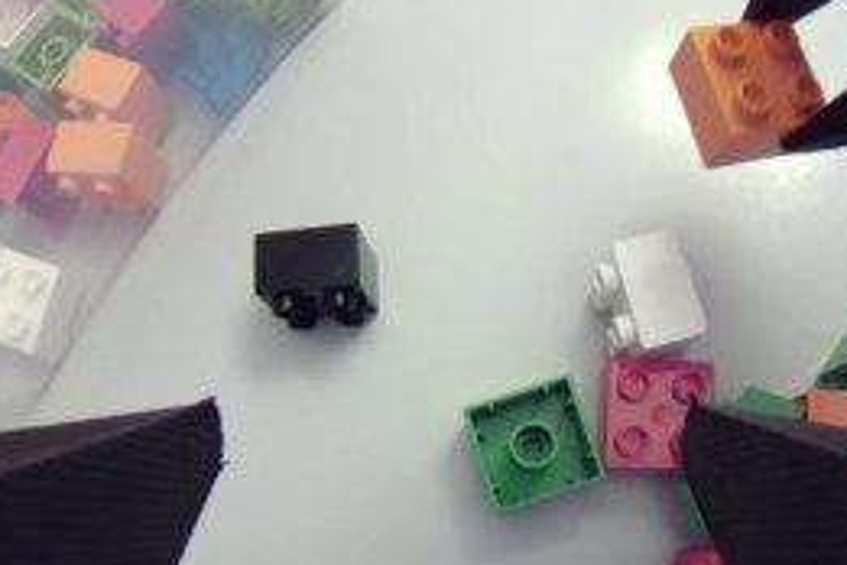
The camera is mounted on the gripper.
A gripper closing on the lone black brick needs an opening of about 3.5 cm.
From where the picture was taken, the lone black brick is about 20.5 cm away.
